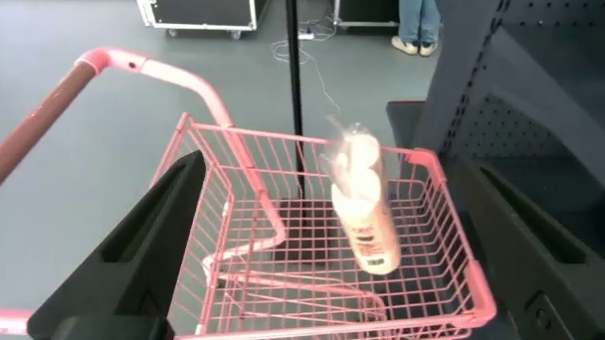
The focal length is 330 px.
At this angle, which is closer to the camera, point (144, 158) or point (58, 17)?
point (144, 158)

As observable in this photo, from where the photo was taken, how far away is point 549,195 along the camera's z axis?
0.72 m

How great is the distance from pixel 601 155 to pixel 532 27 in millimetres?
240

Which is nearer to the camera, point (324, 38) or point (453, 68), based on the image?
point (453, 68)

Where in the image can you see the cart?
[427,253]

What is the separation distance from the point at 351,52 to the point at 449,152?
1.84 meters

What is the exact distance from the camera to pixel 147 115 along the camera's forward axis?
5.978ft

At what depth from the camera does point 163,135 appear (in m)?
1.73

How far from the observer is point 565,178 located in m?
0.68

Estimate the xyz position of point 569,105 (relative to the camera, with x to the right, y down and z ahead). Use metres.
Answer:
(0.286, -0.069, 0.341)

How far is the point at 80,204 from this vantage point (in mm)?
1430

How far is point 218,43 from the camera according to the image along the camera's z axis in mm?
2361

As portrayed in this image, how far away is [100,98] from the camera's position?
191.1 cm

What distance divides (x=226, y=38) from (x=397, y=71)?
1.26 m

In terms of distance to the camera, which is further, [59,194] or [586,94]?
[59,194]

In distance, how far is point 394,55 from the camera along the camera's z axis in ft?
7.49

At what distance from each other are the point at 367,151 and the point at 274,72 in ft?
5.79

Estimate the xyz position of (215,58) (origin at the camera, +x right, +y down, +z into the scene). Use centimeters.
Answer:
(-59.3, -76.2, 223.4)

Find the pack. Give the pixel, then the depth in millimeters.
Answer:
(366,214), 433 millimeters
